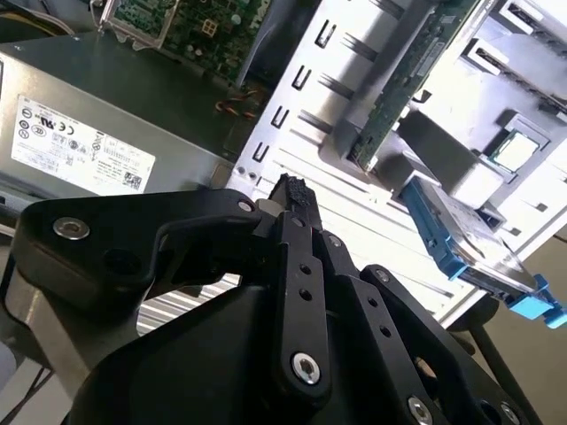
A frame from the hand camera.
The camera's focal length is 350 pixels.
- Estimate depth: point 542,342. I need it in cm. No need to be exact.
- It's 182 cm away.
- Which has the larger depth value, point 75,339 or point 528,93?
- My answer is point 528,93.
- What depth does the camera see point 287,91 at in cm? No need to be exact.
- About 17 cm.
